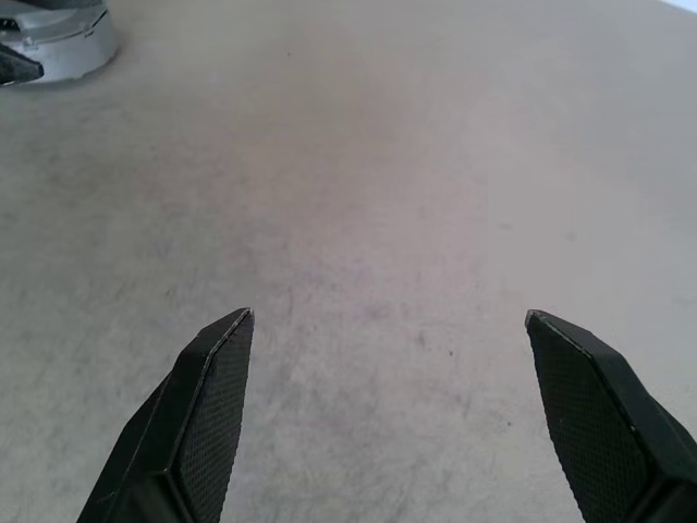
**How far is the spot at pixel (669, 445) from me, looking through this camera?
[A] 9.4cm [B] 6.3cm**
B

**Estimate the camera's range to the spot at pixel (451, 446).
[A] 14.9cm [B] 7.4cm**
A

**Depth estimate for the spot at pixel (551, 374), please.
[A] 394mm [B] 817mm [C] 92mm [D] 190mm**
C

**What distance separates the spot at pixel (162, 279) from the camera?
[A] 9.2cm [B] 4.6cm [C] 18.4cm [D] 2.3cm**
C

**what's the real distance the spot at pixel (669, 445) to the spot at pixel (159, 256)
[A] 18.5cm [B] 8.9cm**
A

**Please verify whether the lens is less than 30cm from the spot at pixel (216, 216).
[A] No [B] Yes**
B

